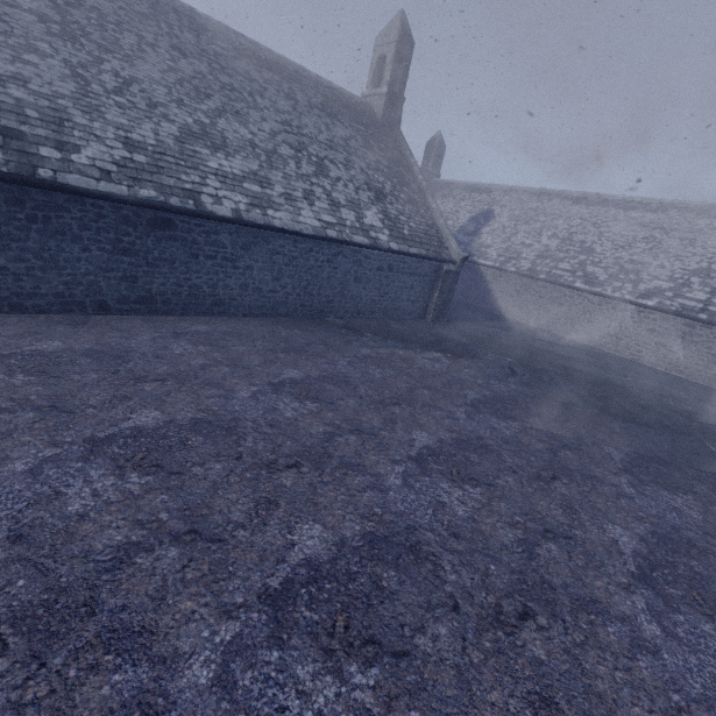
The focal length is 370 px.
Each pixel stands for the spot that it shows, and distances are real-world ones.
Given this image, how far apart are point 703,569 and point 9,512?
8.67m

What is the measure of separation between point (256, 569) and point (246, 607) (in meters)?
0.39

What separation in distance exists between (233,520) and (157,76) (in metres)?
12.7

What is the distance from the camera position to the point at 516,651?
11.6ft

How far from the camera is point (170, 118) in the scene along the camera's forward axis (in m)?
10.4

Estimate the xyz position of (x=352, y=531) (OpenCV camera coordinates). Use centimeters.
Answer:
(-7, 211, 450)

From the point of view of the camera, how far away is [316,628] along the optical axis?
3.35m

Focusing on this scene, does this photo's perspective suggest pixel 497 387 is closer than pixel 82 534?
No

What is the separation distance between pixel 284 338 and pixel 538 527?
7.81 m

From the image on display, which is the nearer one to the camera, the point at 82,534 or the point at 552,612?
the point at 82,534

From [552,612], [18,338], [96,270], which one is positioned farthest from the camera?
[96,270]

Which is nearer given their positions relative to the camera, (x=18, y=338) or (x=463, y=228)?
(x=18, y=338)

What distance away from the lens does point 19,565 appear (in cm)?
333

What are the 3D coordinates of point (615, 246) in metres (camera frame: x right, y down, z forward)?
(15.54, -6.74, 22.41)

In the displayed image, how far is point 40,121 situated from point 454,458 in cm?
1110

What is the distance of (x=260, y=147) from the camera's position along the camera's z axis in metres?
12.2

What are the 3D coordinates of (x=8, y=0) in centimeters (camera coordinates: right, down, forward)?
(-830, -850, 908)

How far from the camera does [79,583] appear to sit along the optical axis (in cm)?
329

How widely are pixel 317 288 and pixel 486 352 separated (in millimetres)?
6873

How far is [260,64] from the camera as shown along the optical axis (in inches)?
567

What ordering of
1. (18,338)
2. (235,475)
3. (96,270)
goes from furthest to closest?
(96,270)
(18,338)
(235,475)

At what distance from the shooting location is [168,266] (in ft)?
32.5

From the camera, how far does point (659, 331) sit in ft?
61.5
